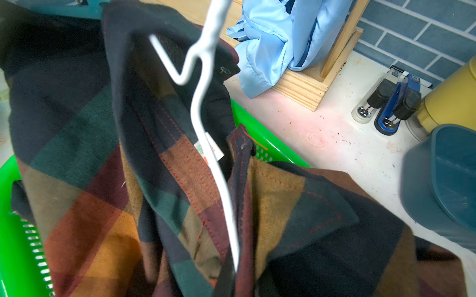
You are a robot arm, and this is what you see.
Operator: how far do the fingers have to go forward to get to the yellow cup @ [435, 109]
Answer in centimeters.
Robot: 23.4 centimeters
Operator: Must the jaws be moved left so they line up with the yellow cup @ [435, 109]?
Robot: no
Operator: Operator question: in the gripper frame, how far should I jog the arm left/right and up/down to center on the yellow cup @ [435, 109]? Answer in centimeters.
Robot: right 33.8 centimeters, then up 2.3 centimeters
